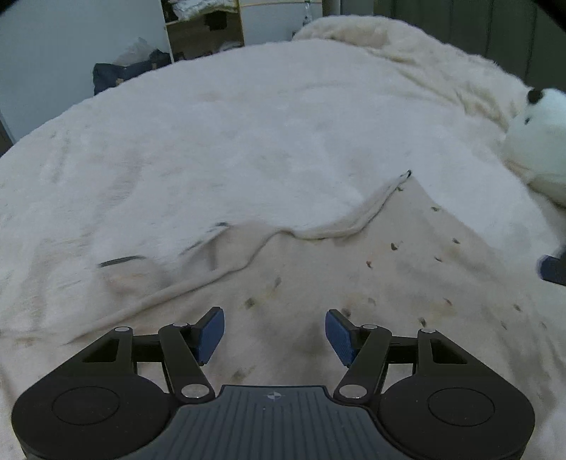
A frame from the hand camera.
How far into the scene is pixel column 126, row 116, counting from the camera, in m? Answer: around 0.465 m
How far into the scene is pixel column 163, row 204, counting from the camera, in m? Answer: around 0.288 m
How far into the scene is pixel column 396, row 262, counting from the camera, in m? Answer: around 0.204 m
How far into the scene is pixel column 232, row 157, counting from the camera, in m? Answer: around 0.324 m
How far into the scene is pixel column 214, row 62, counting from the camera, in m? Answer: around 0.648 m
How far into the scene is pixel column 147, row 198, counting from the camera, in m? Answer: around 0.297 m
